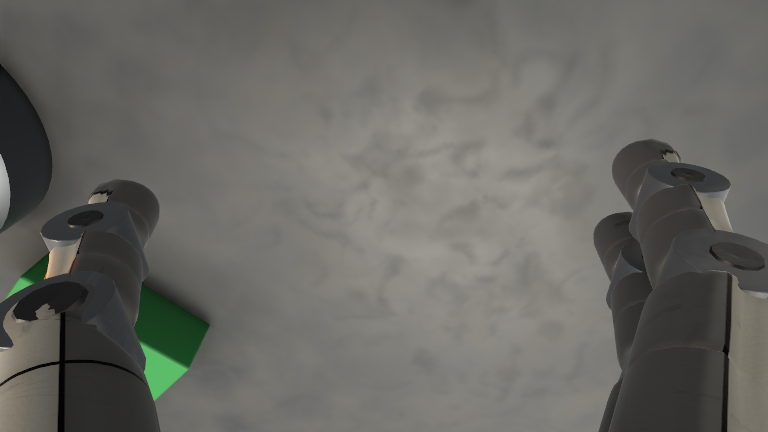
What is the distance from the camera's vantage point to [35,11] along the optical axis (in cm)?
19.3

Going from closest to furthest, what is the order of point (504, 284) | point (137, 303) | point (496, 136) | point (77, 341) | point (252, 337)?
point (77, 341), point (137, 303), point (496, 136), point (504, 284), point (252, 337)

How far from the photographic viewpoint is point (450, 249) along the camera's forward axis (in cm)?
25.7

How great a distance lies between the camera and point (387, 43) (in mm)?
199

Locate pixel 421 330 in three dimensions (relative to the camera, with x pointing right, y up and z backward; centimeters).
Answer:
(2.5, -7.7, -29.0)

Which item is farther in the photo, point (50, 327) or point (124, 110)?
point (124, 110)

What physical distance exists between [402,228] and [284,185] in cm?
7.1

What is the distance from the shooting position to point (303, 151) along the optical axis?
0.742 ft

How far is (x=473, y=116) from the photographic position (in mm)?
216

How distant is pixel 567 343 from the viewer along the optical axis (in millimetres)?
296

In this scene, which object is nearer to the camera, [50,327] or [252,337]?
[50,327]

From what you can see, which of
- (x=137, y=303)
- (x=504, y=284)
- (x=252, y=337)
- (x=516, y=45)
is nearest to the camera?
(x=137, y=303)

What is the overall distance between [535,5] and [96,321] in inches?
7.86

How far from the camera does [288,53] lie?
20.2 centimetres

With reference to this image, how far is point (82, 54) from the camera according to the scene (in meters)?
0.202

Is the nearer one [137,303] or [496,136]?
[137,303]

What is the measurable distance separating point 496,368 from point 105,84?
29.5cm

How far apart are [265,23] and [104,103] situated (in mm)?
93

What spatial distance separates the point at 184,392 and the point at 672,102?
36.5cm

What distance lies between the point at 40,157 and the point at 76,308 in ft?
0.638

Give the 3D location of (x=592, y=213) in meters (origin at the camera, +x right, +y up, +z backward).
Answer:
(0.119, 0.001, -0.244)

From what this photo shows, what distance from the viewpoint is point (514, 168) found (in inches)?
9.08

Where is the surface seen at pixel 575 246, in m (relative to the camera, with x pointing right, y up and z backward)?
(0.114, -0.018, -0.256)
